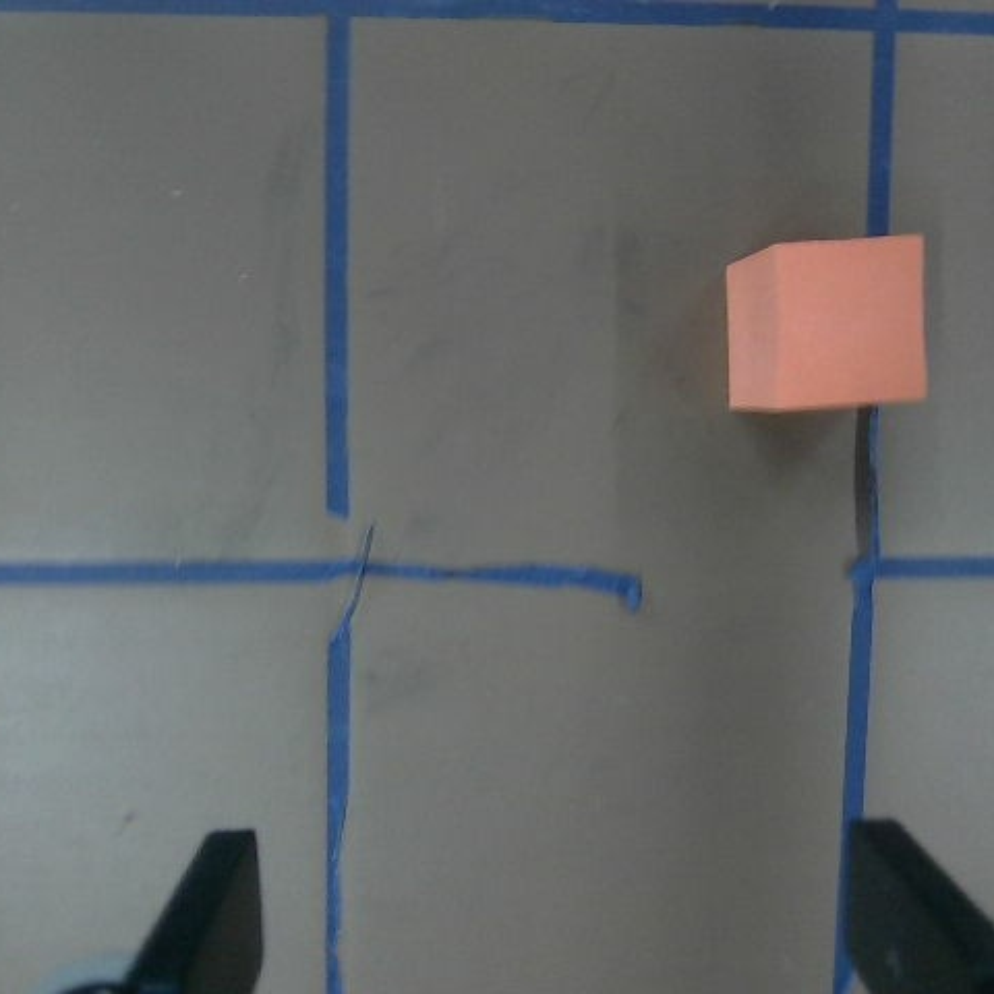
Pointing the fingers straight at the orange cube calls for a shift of 0.120 m right and 0.106 m up.
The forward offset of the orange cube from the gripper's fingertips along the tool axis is 0.217 m.
